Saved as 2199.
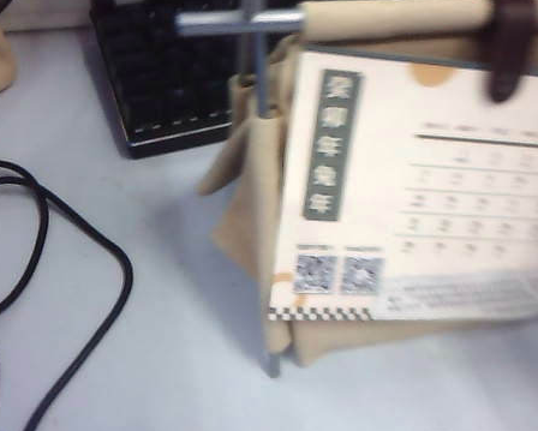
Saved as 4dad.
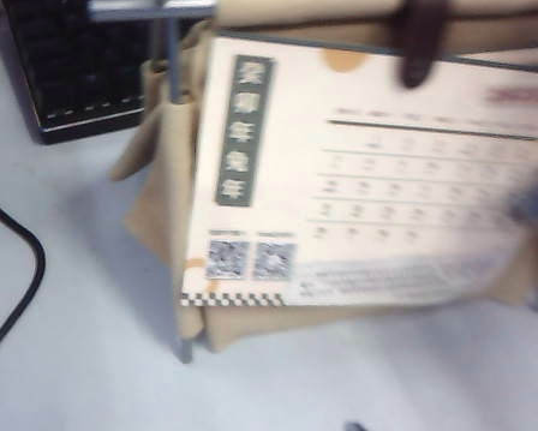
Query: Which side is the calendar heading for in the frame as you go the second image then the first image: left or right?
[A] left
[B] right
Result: B
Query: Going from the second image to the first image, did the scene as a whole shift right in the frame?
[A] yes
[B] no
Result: A
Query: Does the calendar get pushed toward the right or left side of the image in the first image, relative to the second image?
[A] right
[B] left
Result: A
